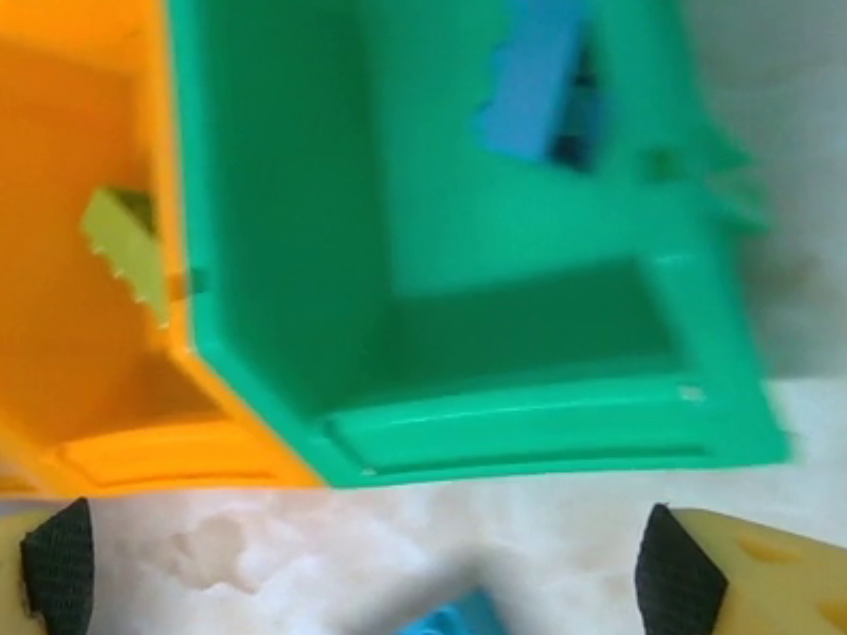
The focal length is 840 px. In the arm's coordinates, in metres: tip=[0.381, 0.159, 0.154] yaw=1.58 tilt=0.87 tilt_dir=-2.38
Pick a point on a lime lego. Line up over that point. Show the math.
Lime lego: pixel (125, 249)
Going straight down, the gripper lands at: (684, 455)
Offset right in the picture ≈ -0.188 m
Offset up in the picture ≈ 0.060 m
Picture right, in the arm's axes = (cos(yaw), sin(yaw)) = (cos(1.58), sin(1.58)) = (-0.009, 1.000)
Picture up, in the arm's axes = (-sin(yaw), cos(yaw)) = (-1.000, -0.009)
Move = offset right * picture right + offset up * picture up = -0.188 * (-0.009, 1.000) + 0.060 * (-1.000, -0.009) = (-0.058, -0.189) m
Target = tip + move = (0.381, 0.159) + (-0.058, -0.189) = (0.323, -0.030) m
Distance to move = sqrt((-0.058)^2 + (-0.189)^2) = 0.198 m
Already lined up (within 0.02 m)? 0.198 >= 0.02, so no
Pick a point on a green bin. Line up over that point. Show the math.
Green bin: pixel (379, 120)
Going straight down, the gripper lands at: (684, 455)
Offset right in the picture ≈ -0.097 m
Offset up in the picture ≈ 0.096 m
Picture right, in the arm's axes = (cos(yaw), sin(yaw)) = (cos(1.58), sin(1.58)) = (-0.009, 1.000)
Picture up, in the arm's axes = (-sin(yaw), cos(yaw)) = (-1.000, -0.009)
Move = offset right * picture right + offset up * picture up = -0.097 * (-0.009, 1.000) + 0.096 * (-1.000, -0.009) = (-0.095, -0.098) m
Target = tip + move = (0.381, 0.159) + (-0.095, -0.098) = (0.286, 0.061) m
Distance to move = sqrt((-0.095)^2 + (-0.098)^2) = 0.136 m
Already lined up (within 0.02 m)? 0.136 >= 0.02, so no
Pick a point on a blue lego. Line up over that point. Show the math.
Blue lego: pixel (540, 41)
Going straight down, the gripper lands at: (684, 455)
Offset right in the picture ≈ -0.027 m
Offset up in the picture ≈ 0.097 m
Picture right, in the arm's axes = (cos(yaw), sin(yaw)) = (cos(1.58), sin(1.58)) = (-0.009, 1.000)
Picture up, in the arm's axes = (-sin(yaw), cos(yaw)) = (-1.000, -0.009)
Move = offset right * picture right + offset up * picture up = -0.027 * (-0.009, 1.000) + 0.097 * (-1.000, -0.009) = (-0.097, -0.028) m
Target = tip + move = (0.381, 0.159) + (-0.097, -0.028) = (0.284, 0.131) m
Distance to move = sqrt((-0.097)^2 + (-0.028)^2) = 0.101 m
Already lined up (within 0.02 m)? 0.101 >= 0.02, so no
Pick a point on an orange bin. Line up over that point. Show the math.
Orange bin: pixel (39, 204)
Going straight down, the gripper lands at: (684, 455)
Offset right in the picture ≈ -0.217 m
Offset up in the picture ≈ 0.077 m
Picture right, in the arm's axes = (cos(yaw), sin(yaw)) = (cos(1.58), sin(1.58)) = (-0.009, 1.000)
Picture up, in the arm's axes = (-sin(yaw), cos(yaw)) = (-1.000, -0.009)
Move = offset right * picture right + offset up * picture up = -0.217 * (-0.009, 1.000) + 0.077 * (-1.000, -0.009) = (-0.075, -0.218) m
Target = tip + move = (0.381, 0.159) + (-0.075, -0.218) = (0.306, -0.059) m
Distance to move = sqrt((-0.075)^2 + (-0.218)^2) = 0.231 m
Already lined up (within 0.02 m)? 0.231 >= 0.02, so no
